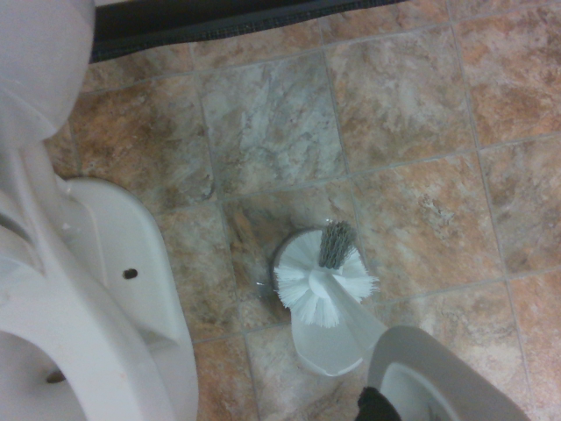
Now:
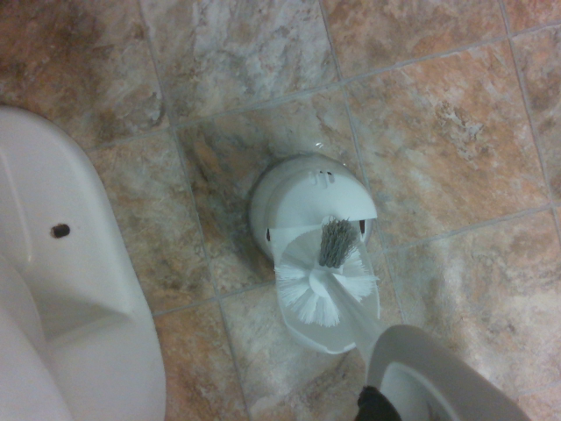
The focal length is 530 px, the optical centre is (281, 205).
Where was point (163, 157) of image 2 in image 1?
[210, 222]
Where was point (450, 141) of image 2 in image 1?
[429, 224]
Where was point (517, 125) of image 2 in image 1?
[480, 216]
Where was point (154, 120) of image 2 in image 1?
[206, 195]
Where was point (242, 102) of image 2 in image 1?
[272, 184]
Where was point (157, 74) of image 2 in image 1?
[211, 161]
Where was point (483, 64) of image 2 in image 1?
[456, 168]
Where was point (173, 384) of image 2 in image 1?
[204, 398]
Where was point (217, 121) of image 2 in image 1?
[253, 198]
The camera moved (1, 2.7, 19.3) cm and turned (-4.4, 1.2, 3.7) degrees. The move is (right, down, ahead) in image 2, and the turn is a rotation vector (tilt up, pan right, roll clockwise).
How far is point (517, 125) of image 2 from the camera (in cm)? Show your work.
In image 1: (480, 216)
Lens distortion: small
With the camera's turn undone = (480, 216) rotated by (4.4, -1.2, -3.7) degrees = (467, 163)
Parallax in x = 467 - 517 = -50 px
Pixels from centre = 467 - 281 = 186 px
Depth = (focal length * move right - pixels from centre * move ahead) / parallax = (530 * 1 - 186 * 19.3) / (-50) = (530 - 3589.8) / (-50) = -3059.8 / (-50) = 61.2 cm
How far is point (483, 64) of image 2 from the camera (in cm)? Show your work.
In image 1: (456, 168)
Lens distortion: small
With the camera's turn undone = (456, 168) rotated by (4.4, -1.2, -3.7) degrees = (441, 116)
Parallax in y = 116 - 64 = 52 px
Pixels from centre = 116 - 205 = -89 px
Depth = (focal length * move down - pixels from centre * move ahead) / parallax = (530 * 2.7 - (-89) * 19.3) / 52 = (1431 - (-1717.7)) / 52 = 3148.7 / 52 = 60.6 cm
